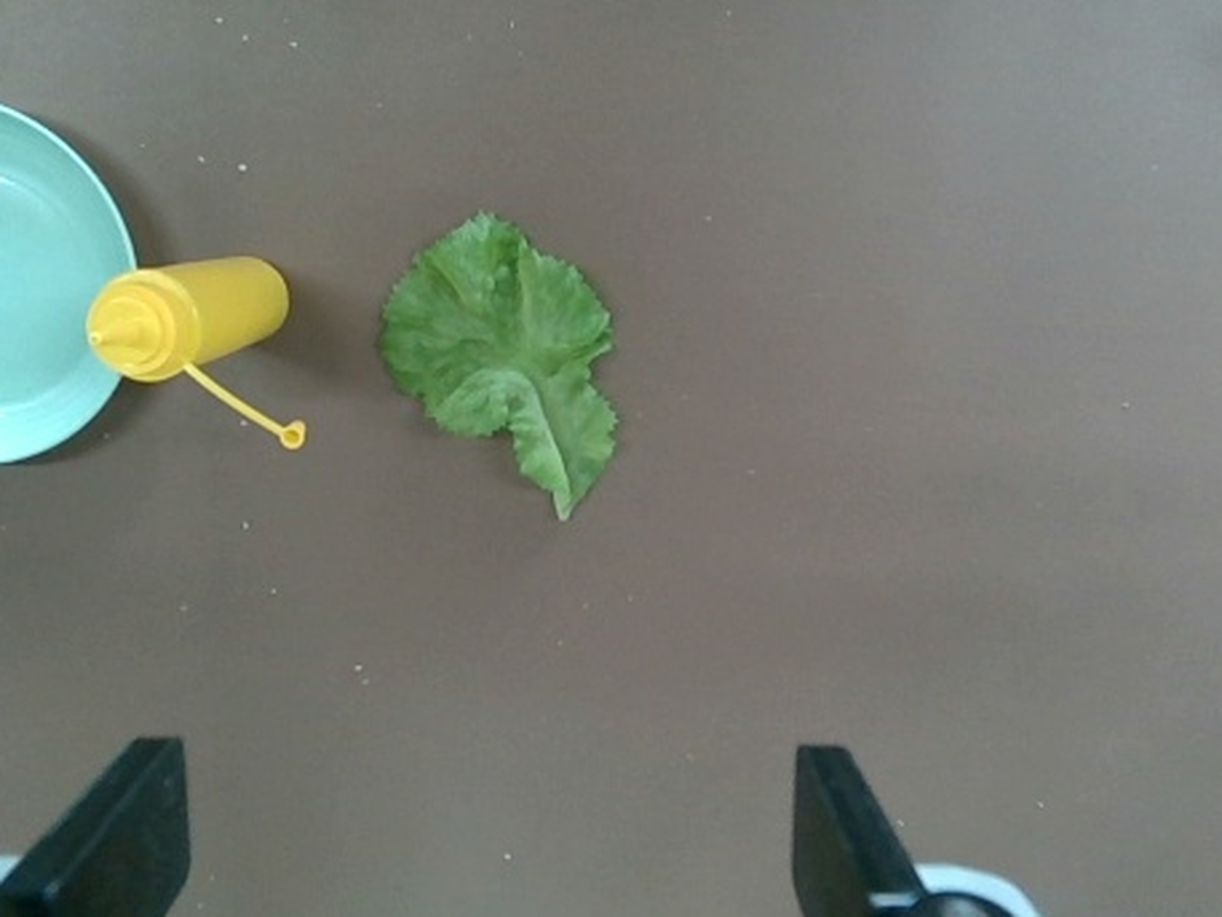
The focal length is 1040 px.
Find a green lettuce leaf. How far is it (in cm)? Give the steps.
Location: (493, 322)
Edge pixels: (410, 273), (613, 426)
Span in pixels = √((613 - 410)² + (426 - 273)²) = 254 px
True span ≈ 14.0 cm
Depth = focal length × true span / span in pixels = 1040 × 14.0 / 254 = 57.3 cm
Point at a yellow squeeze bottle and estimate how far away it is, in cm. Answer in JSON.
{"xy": [161, 322], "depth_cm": 42.7}
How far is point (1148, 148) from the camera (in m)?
0.551
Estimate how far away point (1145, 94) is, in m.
0.546
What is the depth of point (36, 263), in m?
0.565
